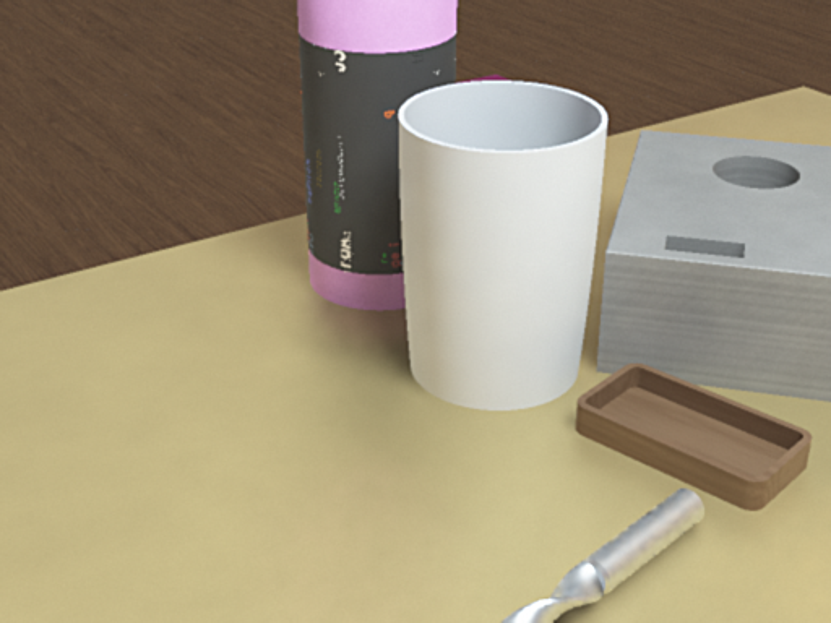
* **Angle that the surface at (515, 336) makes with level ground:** 87 degrees
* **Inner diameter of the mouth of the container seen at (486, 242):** 6.3 centimetres
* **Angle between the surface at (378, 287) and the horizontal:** 90 degrees
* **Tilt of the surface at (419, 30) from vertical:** 0 degrees
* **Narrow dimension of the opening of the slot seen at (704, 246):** 1.1 centimetres
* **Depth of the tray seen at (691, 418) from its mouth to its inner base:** 0.8 centimetres
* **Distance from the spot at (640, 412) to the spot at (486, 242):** 8.0 centimetres
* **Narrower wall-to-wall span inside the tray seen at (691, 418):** 3.1 centimetres
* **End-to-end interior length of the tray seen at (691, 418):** 6.2 centimetres
